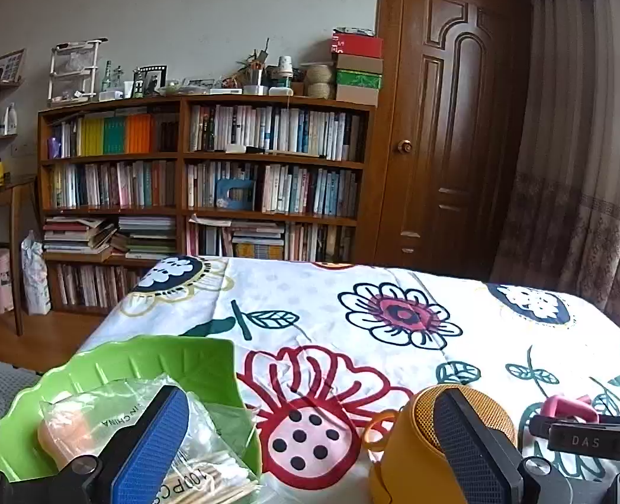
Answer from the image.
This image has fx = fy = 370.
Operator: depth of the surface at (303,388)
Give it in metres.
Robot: 0.290 metres
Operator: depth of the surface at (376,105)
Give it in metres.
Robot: 1.472 metres
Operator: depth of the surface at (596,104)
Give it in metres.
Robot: 1.092 metres
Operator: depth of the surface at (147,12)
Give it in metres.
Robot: 1.415 metres
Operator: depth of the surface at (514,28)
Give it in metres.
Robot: 1.512 metres
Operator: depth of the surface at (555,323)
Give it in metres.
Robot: 0.451 metres
